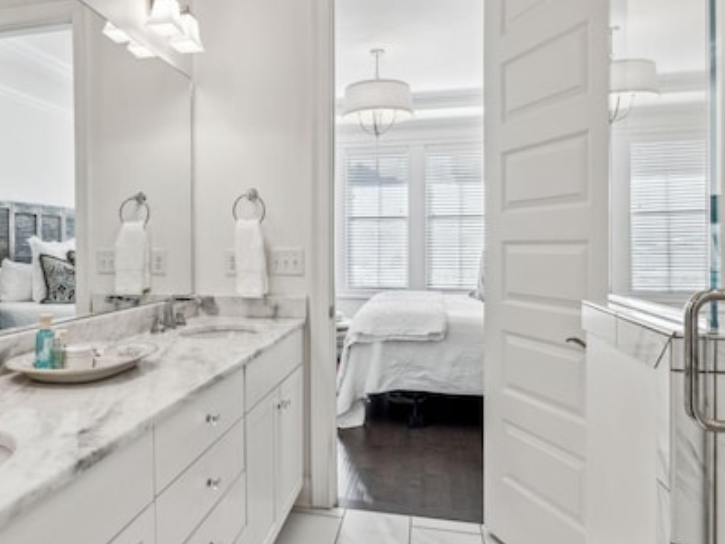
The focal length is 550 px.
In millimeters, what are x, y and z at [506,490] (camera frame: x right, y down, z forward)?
(536, 842, 2291)

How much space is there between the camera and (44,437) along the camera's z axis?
894mm

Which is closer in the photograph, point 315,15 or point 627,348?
point 627,348

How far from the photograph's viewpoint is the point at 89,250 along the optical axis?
72.8 inches

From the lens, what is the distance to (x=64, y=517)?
2.58 ft

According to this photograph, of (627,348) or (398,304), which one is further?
(398,304)

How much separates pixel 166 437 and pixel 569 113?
1.61m

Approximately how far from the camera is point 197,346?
178 cm

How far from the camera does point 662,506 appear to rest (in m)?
1.12

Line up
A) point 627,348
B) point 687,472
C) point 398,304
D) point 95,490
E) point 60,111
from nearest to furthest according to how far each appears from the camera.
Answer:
1. point 95,490
2. point 687,472
3. point 627,348
4. point 60,111
5. point 398,304

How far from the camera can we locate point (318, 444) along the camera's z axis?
98.3 inches

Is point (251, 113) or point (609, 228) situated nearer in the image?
point (609, 228)

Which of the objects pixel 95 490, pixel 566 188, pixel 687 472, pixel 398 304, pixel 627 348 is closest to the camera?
pixel 95 490

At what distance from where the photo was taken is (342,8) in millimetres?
3568

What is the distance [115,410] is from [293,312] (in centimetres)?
141

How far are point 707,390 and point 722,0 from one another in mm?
821

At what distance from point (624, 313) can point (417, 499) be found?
1640mm

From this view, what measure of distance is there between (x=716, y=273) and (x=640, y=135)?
525mm

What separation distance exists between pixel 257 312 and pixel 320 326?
0.97ft

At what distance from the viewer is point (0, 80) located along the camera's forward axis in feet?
4.44

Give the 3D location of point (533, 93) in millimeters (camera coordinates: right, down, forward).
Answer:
(594, -640, 2074)

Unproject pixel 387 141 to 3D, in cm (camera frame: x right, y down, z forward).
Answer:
(25, -149, 633)

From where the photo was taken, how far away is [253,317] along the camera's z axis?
2.47 m
